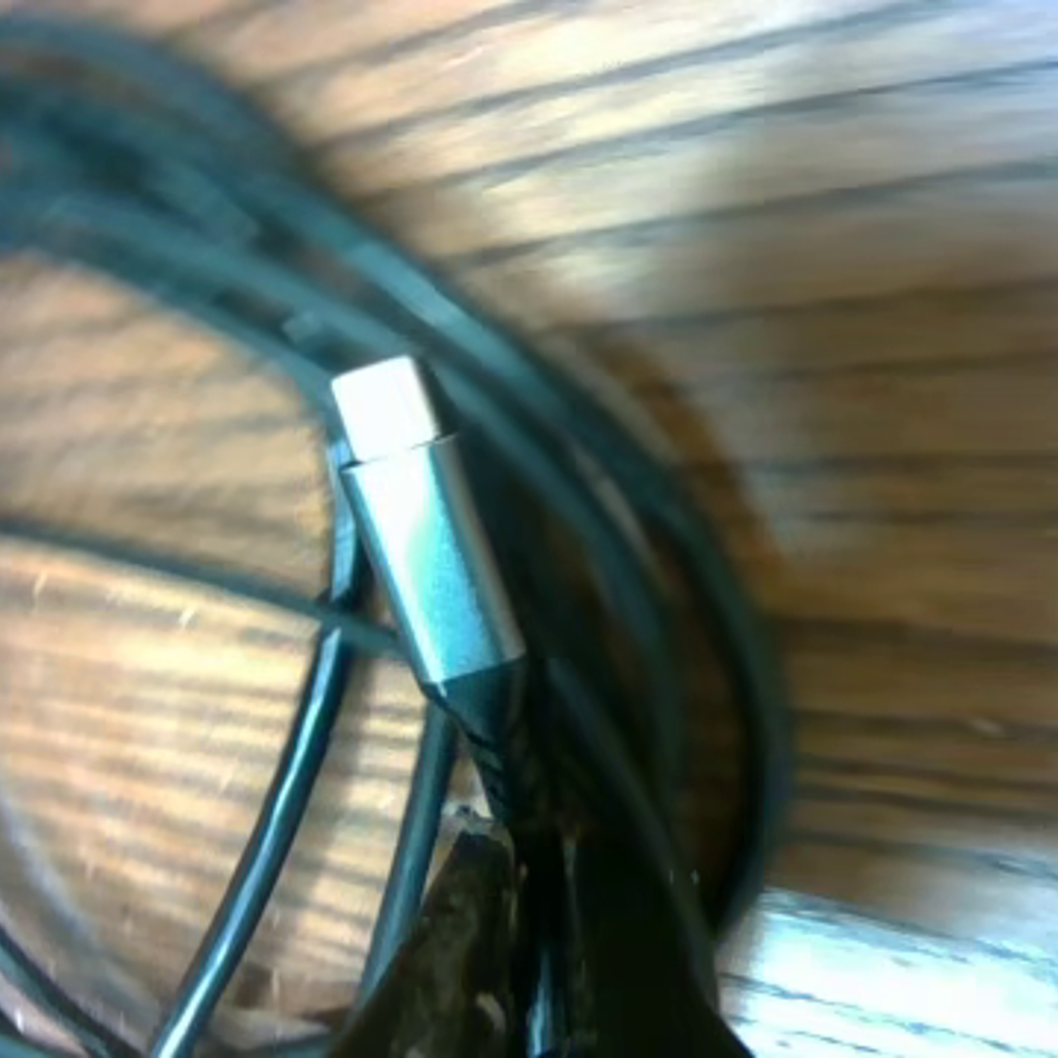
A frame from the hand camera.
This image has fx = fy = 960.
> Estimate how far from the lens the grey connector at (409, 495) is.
Around 8 centimetres.
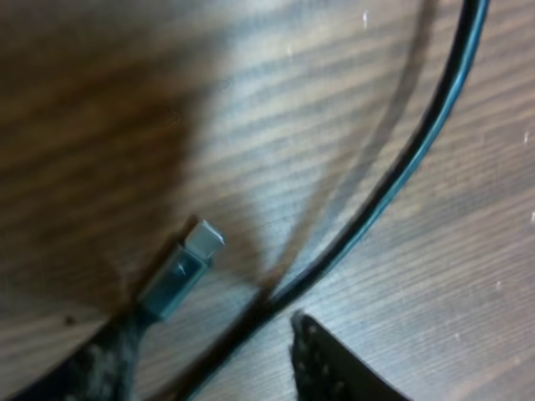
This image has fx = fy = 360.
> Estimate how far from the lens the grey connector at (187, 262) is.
Around 10 centimetres.
